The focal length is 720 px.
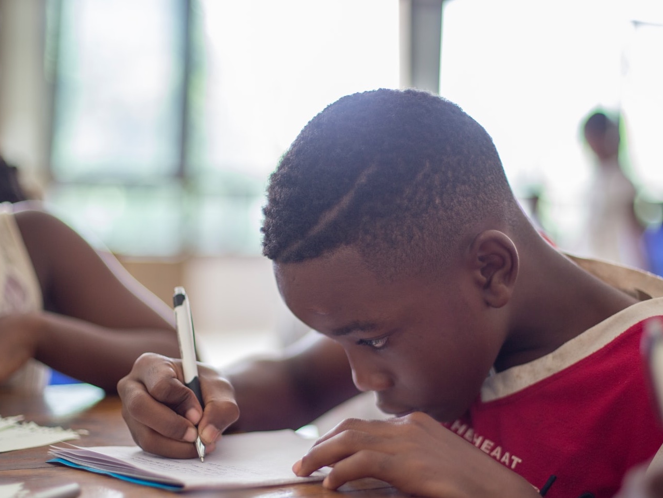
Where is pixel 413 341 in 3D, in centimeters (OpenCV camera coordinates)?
(9, 10, 77)

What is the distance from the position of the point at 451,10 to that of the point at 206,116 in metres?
2.16

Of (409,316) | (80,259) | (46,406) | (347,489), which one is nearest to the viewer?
(347,489)

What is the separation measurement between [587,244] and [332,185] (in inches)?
144

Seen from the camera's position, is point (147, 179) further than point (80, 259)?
Yes

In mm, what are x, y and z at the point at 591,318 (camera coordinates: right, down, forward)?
(302, 81, 835)

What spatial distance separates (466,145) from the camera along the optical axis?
2.63 ft

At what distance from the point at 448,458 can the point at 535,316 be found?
0.25 metres

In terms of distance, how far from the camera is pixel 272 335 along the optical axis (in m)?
5.19

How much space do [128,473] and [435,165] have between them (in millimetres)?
430

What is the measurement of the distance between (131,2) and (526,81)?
10.4ft

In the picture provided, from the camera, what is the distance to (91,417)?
932mm

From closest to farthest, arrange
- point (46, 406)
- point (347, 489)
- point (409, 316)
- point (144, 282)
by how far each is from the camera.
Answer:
1. point (347, 489)
2. point (409, 316)
3. point (46, 406)
4. point (144, 282)

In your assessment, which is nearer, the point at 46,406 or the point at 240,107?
the point at 46,406

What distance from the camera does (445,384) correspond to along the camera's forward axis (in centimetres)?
80

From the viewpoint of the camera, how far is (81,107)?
208 inches

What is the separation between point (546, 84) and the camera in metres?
5.94

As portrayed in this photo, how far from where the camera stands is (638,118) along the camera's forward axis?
6223 mm

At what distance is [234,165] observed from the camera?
225 inches

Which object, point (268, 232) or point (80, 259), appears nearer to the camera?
point (268, 232)

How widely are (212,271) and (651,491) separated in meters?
5.47

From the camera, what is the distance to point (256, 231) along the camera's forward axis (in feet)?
19.8

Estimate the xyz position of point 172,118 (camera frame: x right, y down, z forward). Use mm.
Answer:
(-1212, -993, 5470)
